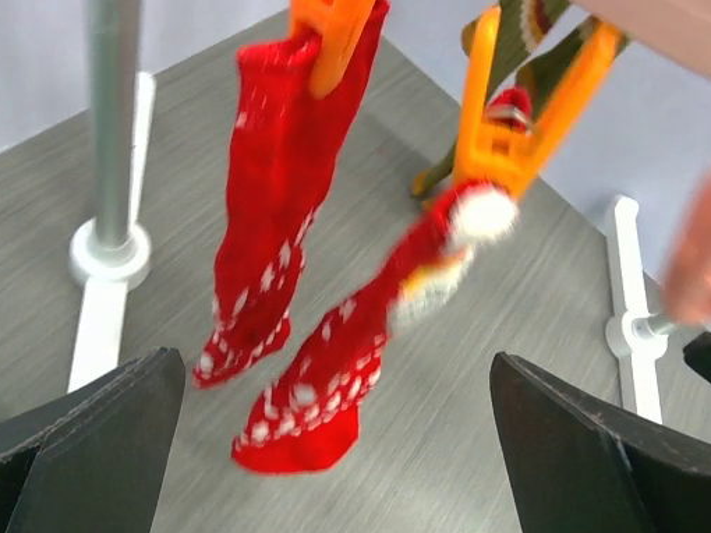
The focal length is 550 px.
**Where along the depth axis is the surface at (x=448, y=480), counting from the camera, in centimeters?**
45.3 centimeters

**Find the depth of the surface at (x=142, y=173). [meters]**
0.484 meters

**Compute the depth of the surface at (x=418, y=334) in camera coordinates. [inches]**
20.0 inches

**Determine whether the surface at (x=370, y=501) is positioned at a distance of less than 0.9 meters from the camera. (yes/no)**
yes

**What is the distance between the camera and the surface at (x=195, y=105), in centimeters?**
53.9 centimeters

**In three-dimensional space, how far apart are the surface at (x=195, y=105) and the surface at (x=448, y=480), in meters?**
0.420 meters

